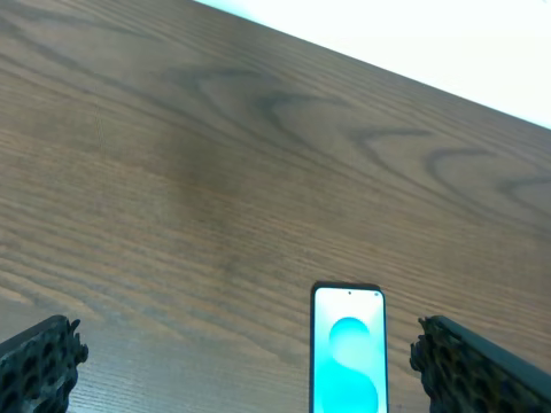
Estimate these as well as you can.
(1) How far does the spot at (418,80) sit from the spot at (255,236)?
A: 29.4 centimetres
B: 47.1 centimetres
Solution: A
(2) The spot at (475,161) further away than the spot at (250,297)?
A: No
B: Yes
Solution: B
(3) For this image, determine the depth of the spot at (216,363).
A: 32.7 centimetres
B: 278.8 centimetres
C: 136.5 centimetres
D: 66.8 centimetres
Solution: A
